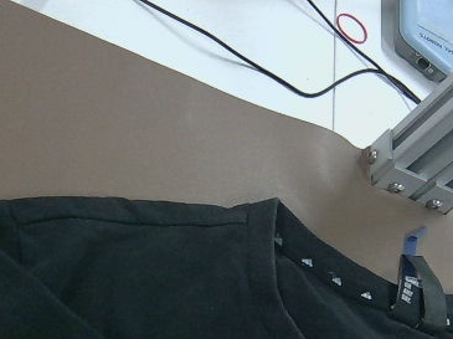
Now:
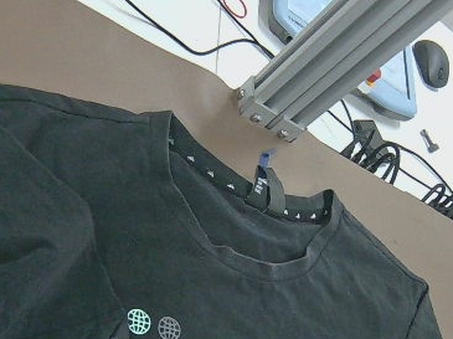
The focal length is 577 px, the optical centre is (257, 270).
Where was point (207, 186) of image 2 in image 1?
[333, 302]
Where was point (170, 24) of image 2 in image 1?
[274, 63]
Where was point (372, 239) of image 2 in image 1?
out of view
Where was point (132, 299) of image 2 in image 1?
out of view
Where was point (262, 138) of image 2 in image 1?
[405, 213]
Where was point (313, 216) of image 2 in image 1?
out of view
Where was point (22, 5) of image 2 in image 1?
[69, 76]
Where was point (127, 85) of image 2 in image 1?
[214, 167]
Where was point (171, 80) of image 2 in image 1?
[276, 149]
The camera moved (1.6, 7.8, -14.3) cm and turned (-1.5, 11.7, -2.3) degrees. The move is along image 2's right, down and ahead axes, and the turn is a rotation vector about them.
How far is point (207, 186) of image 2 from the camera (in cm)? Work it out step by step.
Same point in image 1: (333, 302)
Lens distortion: small
Corrected for the turn = (333, 302) rotated by (1.5, -11.7, 2.3) degrees = (214, 287)
Disparity in y = 287 − 186 = 101 px
Pixels from centre = 287 − 270 = 17 px
Depth = (focal length × move down − pixels from centre × move ahead) ÷ disparity = (577 × 7.8 − 17 × (-14.3)) ÷ 101 = (4500.6 − (-243.1)) ÷ 101 = 4743.7 ÷ 101 = 47.0 cm
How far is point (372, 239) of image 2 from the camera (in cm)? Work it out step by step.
Same point in image 1: out of view, so can't triangulate
Estimated depth ≈ 58.4 cm
